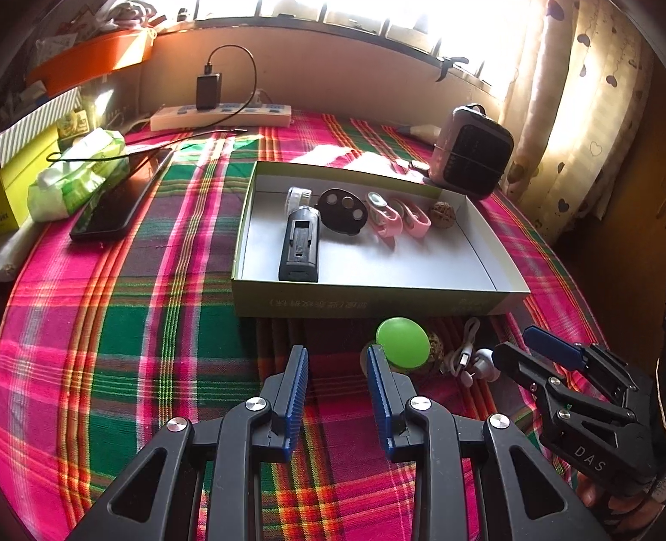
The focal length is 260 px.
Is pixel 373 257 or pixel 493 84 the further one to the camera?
pixel 493 84

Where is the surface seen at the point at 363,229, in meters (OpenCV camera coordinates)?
(0.028, -0.038, 0.243)

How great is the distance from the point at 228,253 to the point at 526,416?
0.271 meters

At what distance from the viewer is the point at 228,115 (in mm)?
364

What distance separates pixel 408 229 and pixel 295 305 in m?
0.155

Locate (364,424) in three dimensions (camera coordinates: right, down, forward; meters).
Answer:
(0.018, 0.087, 0.131)

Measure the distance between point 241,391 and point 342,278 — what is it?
0.109 metres

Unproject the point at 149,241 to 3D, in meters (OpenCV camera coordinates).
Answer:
(-0.153, -0.027, 0.183)

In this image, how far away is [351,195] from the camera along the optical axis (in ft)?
0.765

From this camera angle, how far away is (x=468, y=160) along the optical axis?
1.053 feet

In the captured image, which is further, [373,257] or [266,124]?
[266,124]

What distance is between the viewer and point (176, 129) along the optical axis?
0.348 metres

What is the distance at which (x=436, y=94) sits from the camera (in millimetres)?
518

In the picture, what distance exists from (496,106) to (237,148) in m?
0.698

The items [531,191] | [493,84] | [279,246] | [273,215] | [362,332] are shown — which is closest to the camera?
[362,332]

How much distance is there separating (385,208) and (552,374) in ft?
0.648

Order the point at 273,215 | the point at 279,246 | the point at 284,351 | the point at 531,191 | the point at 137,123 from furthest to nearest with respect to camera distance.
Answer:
the point at 531,191 > the point at 137,123 > the point at 273,215 > the point at 279,246 > the point at 284,351

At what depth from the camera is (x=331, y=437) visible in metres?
0.122

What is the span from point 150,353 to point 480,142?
430 mm

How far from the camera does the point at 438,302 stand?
0.173 metres

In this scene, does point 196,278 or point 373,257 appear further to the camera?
point 373,257

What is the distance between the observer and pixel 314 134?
1.332 feet

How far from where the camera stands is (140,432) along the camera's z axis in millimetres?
95
